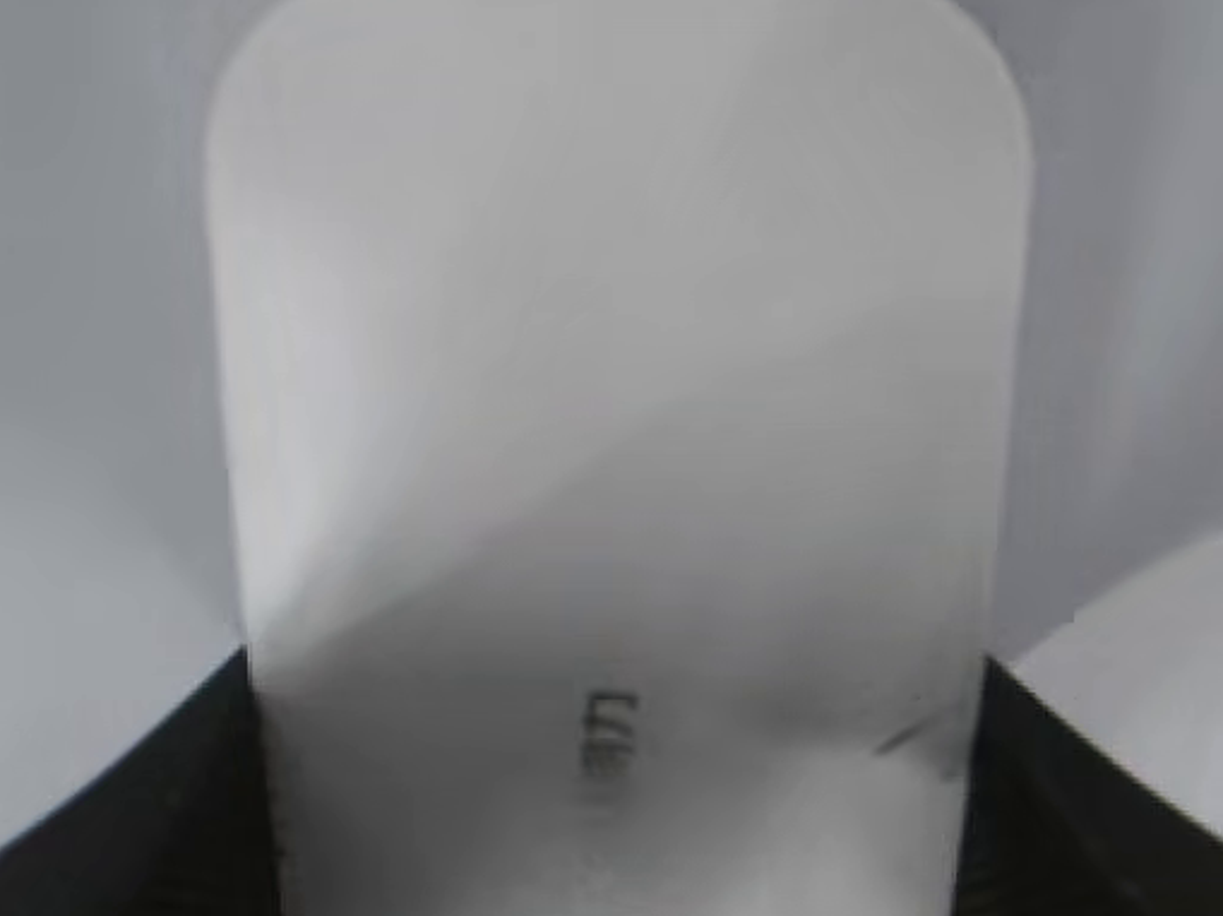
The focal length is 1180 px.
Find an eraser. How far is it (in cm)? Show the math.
Pixel: (616, 361)
Opposite edges: (236, 522), (998, 522)
Span in pixels = 998 - 236 = 762 px
True span ~ 6.1 cm
Distance = focal length * true span / span in pixels = 1180 * 6.1 / 762 = 9.4 cm
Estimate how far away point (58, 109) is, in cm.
10.7
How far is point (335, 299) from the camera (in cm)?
9.0
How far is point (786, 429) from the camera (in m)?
0.090
